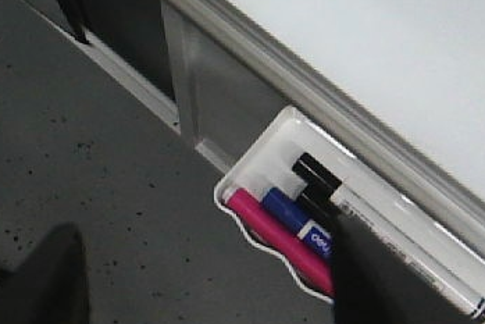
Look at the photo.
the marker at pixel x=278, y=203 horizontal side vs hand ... Right.
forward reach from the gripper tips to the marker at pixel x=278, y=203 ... 28 centimetres.
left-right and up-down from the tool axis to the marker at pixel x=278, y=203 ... 5 centimetres right, 15 centimetres down.
